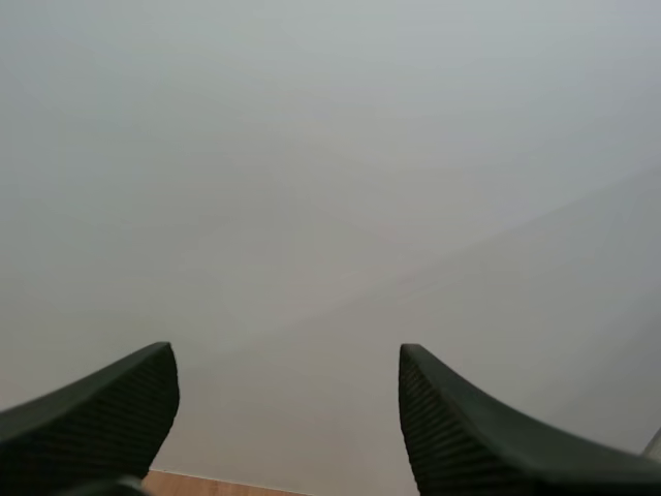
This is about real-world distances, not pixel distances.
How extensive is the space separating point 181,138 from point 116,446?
0.974 ft

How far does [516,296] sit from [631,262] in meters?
0.106

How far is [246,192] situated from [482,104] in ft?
0.687

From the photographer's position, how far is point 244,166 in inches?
13.60

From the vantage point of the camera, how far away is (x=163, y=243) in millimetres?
389

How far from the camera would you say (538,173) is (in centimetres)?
33.6

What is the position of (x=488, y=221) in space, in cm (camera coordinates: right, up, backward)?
(13.9, 2.7, -35.9)

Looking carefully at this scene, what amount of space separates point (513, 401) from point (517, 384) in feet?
0.088

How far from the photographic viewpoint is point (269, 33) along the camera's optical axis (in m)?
0.293

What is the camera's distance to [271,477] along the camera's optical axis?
56.3 centimetres

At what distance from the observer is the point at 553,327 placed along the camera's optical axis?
16.16 inches

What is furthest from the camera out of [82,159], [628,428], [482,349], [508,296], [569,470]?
[628,428]

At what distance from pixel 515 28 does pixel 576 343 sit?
31.7cm

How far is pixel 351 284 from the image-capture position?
1.310 ft

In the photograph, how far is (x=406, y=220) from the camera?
1.191 feet

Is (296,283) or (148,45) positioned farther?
(296,283)

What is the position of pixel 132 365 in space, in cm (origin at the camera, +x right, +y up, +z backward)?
(-4.8, -2.7, -9.4)

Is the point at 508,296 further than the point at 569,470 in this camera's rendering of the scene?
Yes

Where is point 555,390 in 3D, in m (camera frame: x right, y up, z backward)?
(0.253, -0.157, -0.452)

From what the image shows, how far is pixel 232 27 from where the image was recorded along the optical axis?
0.958 feet

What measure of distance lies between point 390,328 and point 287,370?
13.2 centimetres

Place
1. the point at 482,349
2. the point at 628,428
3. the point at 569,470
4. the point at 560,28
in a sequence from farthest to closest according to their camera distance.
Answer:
the point at 628,428, the point at 482,349, the point at 560,28, the point at 569,470

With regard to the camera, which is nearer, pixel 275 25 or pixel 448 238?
pixel 275 25
